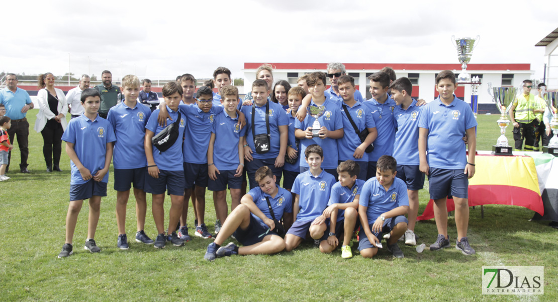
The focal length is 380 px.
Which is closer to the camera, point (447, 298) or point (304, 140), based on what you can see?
point (447, 298)

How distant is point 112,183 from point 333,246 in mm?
5457

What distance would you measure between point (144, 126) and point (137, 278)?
1.67 meters

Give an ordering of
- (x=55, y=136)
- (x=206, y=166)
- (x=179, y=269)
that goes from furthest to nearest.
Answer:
1. (x=55, y=136)
2. (x=206, y=166)
3. (x=179, y=269)

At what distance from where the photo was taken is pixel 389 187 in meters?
4.04

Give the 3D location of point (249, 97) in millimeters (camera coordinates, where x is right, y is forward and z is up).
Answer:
(-380, 4980, 693)

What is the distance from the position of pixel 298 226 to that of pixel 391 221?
0.98 metres

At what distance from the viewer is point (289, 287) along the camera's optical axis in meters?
3.22

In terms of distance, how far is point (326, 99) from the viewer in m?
4.56

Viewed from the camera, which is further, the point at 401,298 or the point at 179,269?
the point at 179,269

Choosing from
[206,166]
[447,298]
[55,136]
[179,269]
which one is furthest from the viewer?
[55,136]

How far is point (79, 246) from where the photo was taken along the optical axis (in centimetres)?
423

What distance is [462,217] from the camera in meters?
4.07

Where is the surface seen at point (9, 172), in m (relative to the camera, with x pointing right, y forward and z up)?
(-5.86, 8.36, -0.47)

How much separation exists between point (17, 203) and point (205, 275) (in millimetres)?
4238

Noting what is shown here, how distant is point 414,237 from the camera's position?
4340 millimetres

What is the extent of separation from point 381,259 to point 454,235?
1.36m

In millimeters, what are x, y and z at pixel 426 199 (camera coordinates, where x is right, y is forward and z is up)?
(2482, 6477, -808)

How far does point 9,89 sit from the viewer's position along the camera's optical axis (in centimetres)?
828

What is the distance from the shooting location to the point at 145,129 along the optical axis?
14.0 feet

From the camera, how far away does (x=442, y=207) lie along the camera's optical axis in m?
4.23

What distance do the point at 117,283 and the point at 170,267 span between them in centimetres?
51
